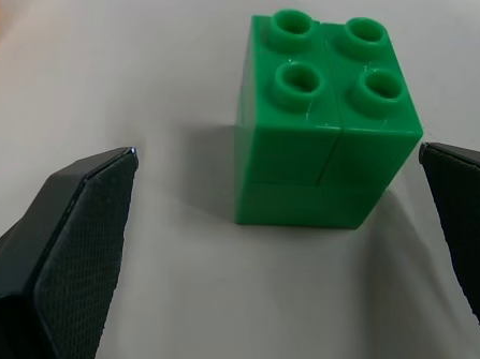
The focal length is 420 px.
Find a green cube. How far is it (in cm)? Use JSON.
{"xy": [325, 122], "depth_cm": 7.8}
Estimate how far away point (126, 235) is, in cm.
10.1
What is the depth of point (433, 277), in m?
0.10
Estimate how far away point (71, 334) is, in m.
0.06
